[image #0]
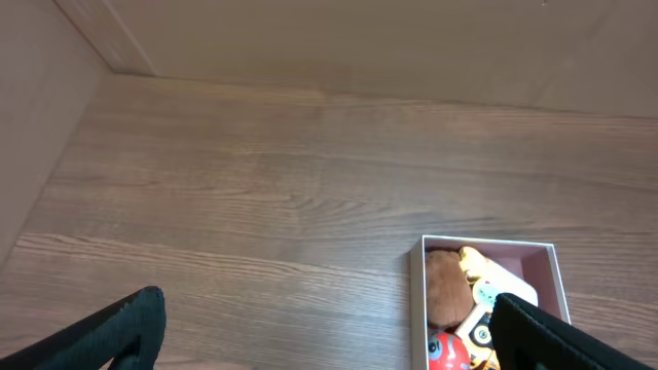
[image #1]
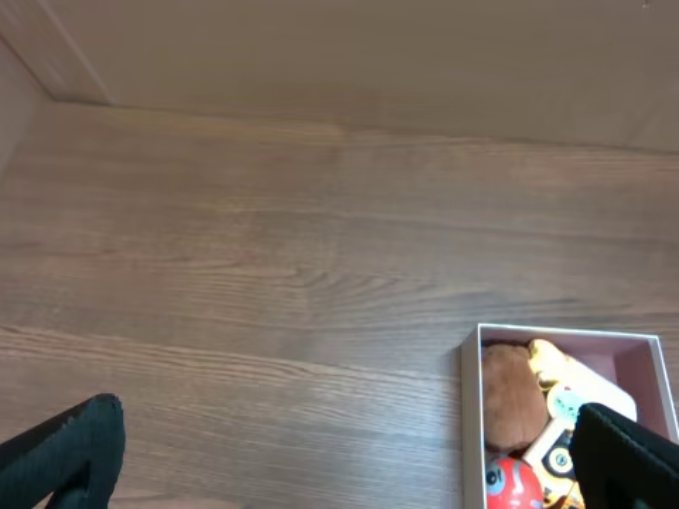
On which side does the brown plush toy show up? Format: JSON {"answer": "right"}
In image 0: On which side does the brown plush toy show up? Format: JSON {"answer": "right"}
